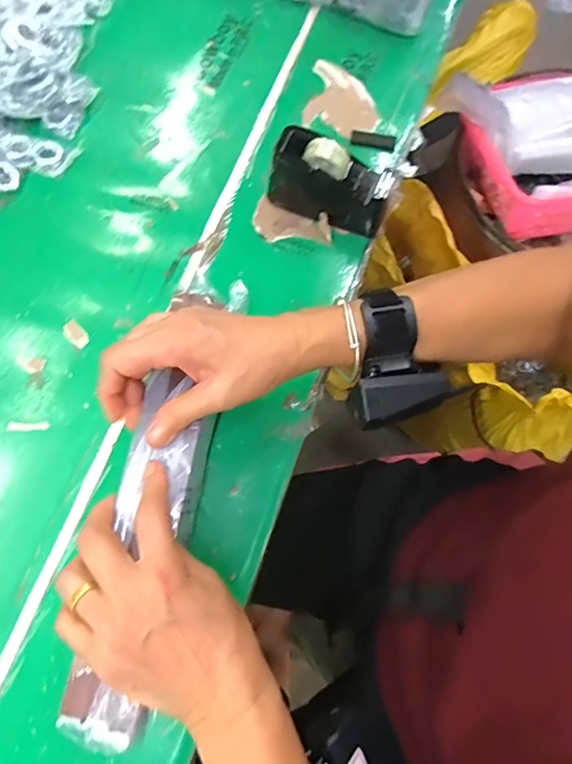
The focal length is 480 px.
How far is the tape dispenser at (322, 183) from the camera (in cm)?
45.7
